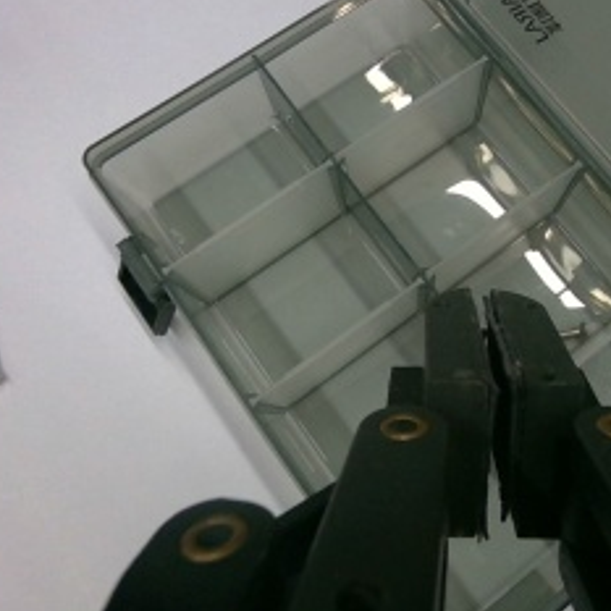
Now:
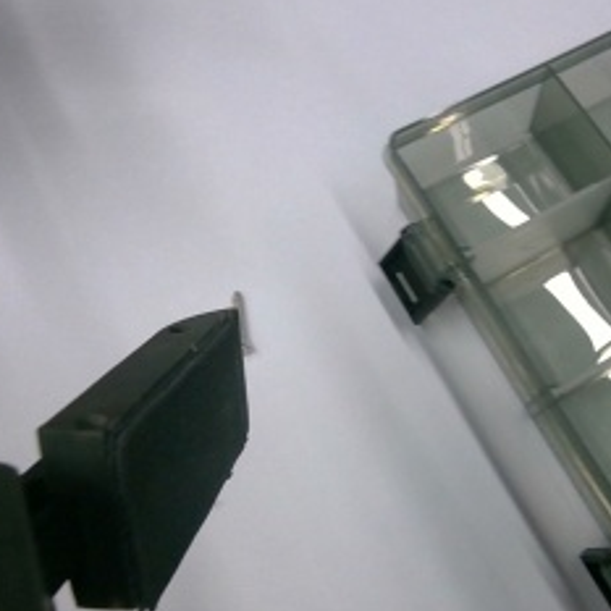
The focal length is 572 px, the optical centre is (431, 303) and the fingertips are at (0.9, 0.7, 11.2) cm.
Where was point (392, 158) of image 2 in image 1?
[91, 178]
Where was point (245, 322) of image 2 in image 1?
out of view
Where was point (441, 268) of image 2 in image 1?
[152, 285]
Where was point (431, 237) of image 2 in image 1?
[137, 255]
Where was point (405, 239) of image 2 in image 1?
[122, 256]
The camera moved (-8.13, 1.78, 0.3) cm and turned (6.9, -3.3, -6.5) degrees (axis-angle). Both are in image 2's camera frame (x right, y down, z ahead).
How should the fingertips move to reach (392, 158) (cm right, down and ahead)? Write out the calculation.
Same point in image 1: (91, 178)
Lens distortion: small
Corrected for the turn = (91, 178) rotated by (-6.9, 3.3, 6.5) degrees = (152, 218)
Parallax in x = 152 − 392 = -240 px
Pixels from centre = 152 − 431 = -279 px
Depth = (focal length × move right − pixels from centre × move ahead) ÷ parallax = (572 × (-8.13) − (-279) × 0.3) ÷ (-240) = (-4650.36 − (-83.7)) ÷ (-240) = -4566.66 ÷ (-240) = 19.0 cm
Right of the camera = (x − centre x) × depth ÷ focal length = (392 − 431) × 19.0 ÷ 572 = -1.3 cm
Down from the camera = (y − centre y) × depth ÷ focal length = (158 − 303) × 19.0 ÷ 572 = -4.8 cm
From the fingertips = (right, down, depth) − fingertips = (-1.3, -4.8, 19.0) − (0.9, 0.7, 11.2) = (-2.2, -5.5, 7.8) cm
Would closing now pinch that exact spot? no
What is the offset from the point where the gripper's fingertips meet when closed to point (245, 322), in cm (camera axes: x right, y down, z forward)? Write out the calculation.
Same point in image 1: out of view, so can't triangulate
Depth ≈ 21.1 cm
Right of the camera = (x − centre x) × depth ÷ focal length = (245 − 431) × 21.1 ÷ 572 = -6.9 cm
Down from the camera = (y − centre y) × depth ÷ focal length = (322 − 303) × 21.1 ÷ 572 = 0.7 cm
From the fingertips = (right, down, depth) − fingertips = (-6.9, 0.7, 21.1) − (0.9, 0.7, 11.2) = (-7.8, 0.0, 9.9) cm
Would closing now pinch that exact spot? no
